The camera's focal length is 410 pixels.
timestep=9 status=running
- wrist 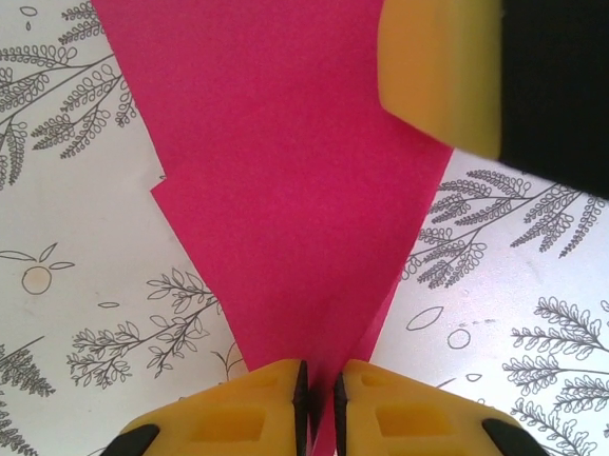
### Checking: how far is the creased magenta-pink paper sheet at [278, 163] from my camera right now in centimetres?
~11.1 cm.

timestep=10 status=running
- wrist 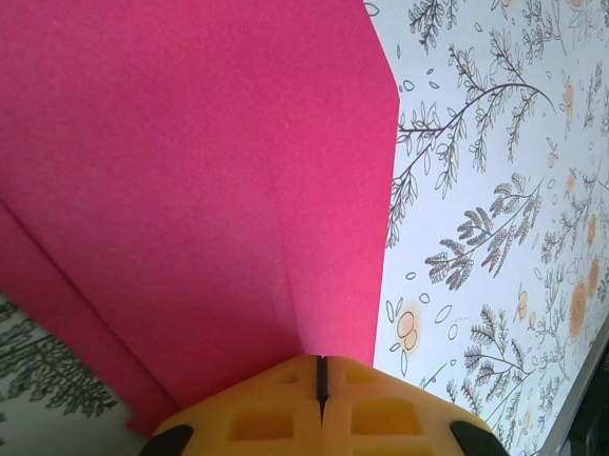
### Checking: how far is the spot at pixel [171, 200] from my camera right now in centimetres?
~7.0 cm.

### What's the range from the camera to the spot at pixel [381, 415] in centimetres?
~7.1 cm.

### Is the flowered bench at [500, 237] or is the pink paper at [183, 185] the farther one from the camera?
The flowered bench.

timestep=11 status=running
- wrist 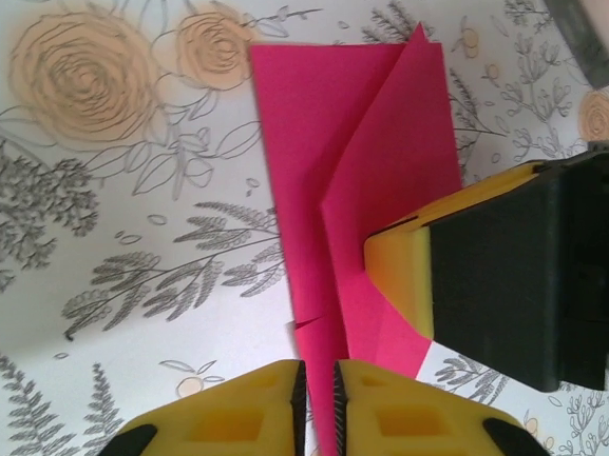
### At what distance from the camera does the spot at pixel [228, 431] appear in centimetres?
~7.2 cm.

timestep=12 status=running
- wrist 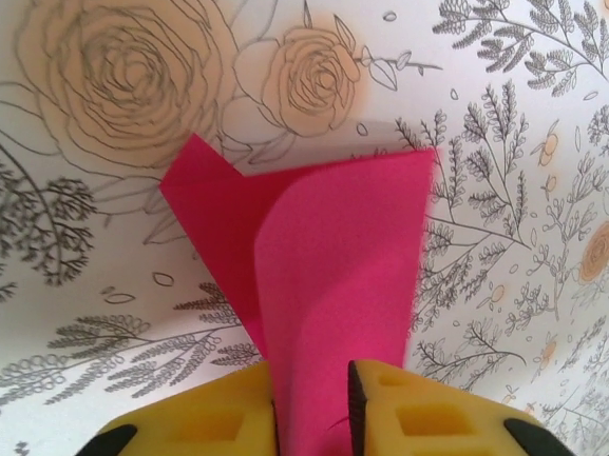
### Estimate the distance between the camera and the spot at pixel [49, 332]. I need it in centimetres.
~9.0 cm.

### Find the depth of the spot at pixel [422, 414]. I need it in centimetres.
~7.0 cm.

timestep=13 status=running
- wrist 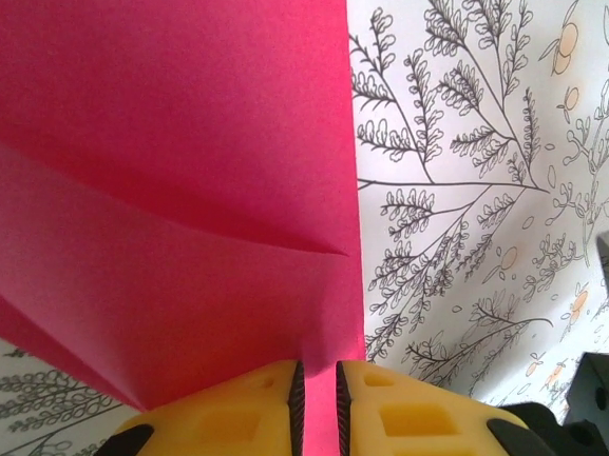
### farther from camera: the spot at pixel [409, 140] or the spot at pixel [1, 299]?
The spot at pixel [409, 140].

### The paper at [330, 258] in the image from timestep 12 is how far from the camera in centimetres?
~11.4 cm.

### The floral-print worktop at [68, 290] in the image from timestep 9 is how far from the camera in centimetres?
~11.6 cm.

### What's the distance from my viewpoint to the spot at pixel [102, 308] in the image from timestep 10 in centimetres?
~6.4 cm.

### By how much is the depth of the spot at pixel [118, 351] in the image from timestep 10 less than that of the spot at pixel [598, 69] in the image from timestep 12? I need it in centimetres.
10.3 cm.

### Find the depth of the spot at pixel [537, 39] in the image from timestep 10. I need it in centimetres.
~18.1 cm.

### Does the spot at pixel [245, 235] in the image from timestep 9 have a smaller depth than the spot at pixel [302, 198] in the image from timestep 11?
Yes.

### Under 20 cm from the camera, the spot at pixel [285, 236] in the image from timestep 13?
Yes.

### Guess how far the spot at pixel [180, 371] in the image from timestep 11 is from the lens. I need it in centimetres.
~13.8 cm.

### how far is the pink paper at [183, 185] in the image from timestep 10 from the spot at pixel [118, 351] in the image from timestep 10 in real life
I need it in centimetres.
~2.9 cm.

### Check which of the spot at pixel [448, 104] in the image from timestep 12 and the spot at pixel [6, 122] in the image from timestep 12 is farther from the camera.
The spot at pixel [448, 104] in the image from timestep 12.

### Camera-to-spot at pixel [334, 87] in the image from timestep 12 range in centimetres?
~10.6 cm.

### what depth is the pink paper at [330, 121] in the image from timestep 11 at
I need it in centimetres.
~15.8 cm.

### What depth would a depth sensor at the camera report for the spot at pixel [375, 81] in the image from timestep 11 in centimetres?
~16.7 cm.

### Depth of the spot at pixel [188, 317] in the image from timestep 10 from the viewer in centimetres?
~7.4 cm.

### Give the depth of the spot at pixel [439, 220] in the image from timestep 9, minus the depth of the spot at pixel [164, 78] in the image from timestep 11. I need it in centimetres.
-2.1 cm.

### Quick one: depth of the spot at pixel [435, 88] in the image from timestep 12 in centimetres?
~12.4 cm.

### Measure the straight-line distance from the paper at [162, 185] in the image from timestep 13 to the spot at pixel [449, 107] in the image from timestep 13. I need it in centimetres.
~6.8 cm.

